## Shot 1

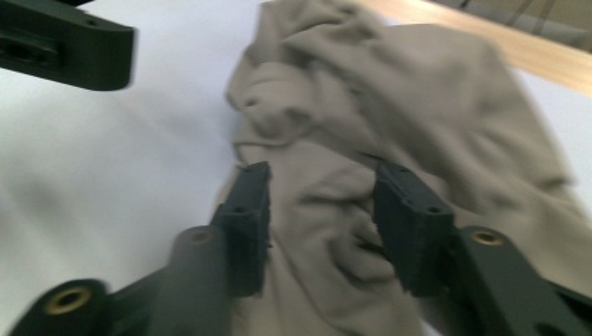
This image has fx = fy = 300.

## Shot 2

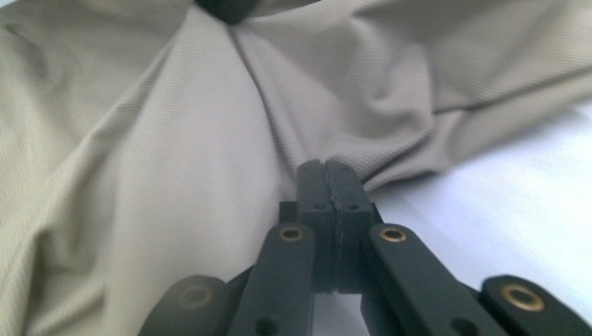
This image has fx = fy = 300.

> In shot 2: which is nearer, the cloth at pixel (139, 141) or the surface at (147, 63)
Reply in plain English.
The nearer one is the cloth at pixel (139, 141).
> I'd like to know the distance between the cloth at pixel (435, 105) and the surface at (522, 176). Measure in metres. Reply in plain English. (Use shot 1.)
Best guess: 0.049 metres.
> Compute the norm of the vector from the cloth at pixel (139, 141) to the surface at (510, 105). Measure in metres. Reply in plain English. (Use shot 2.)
I get 0.145 metres.
